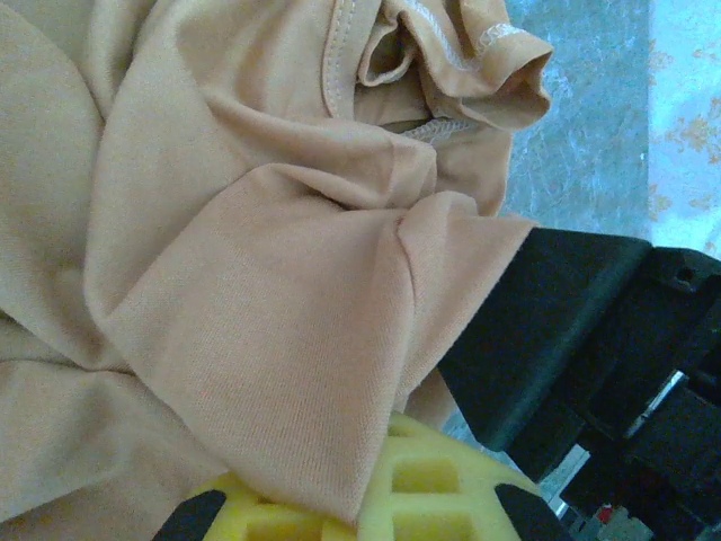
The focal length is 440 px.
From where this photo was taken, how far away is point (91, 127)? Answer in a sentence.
It's about 11.7 cm away.
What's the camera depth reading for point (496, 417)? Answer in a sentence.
Its depth is about 10.6 cm.
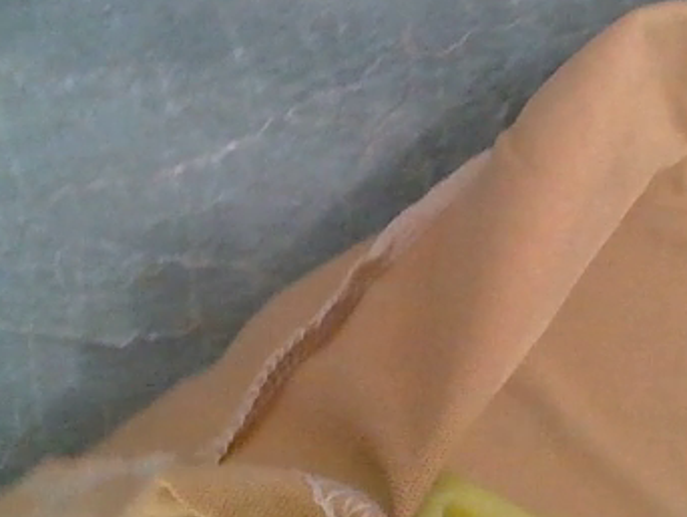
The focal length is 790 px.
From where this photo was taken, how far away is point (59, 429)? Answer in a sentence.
It's about 21.6 cm away.
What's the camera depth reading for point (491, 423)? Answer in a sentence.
Its depth is about 24.4 cm.
